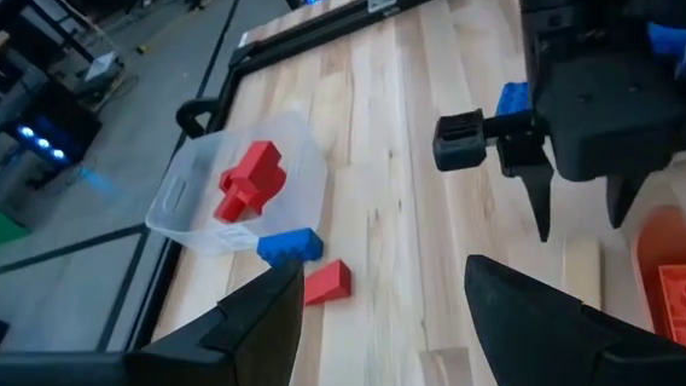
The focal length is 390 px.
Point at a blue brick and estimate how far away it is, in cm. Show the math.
Location: (297, 245)
Edge pixels: (257, 251), (322, 242)
Size in pixels = √((322 − 257)² + (251 − 242)²) = 66 px
Physical size ≈ 7.0 cm
Depth = focal length × physical size ÷ size in pixels = 390 × 7.0 ÷ 66 = 41.4 cm
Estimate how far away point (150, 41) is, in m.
4.36
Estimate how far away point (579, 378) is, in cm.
6.2
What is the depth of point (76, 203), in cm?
281.7
